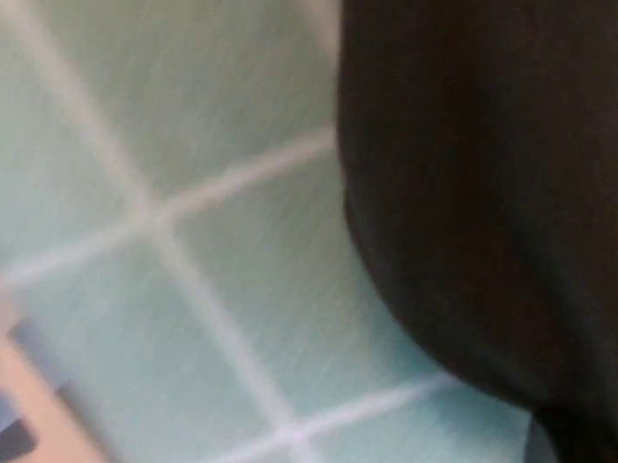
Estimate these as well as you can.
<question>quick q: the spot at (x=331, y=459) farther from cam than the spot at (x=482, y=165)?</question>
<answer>yes</answer>
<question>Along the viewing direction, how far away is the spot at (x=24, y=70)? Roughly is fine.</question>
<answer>That's 12 centimetres.</answer>
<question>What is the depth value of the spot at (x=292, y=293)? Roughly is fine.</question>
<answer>About 13 centimetres.</answer>
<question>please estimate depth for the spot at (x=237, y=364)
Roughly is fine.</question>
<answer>I'd estimate 14 centimetres.</answer>
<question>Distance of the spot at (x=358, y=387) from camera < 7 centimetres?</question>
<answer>no</answer>
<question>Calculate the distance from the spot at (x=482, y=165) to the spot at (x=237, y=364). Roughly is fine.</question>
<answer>Somewhere around 5 centimetres.</answer>
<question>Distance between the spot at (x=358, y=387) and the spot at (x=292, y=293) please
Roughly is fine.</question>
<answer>That's roughly 2 centimetres.</answer>
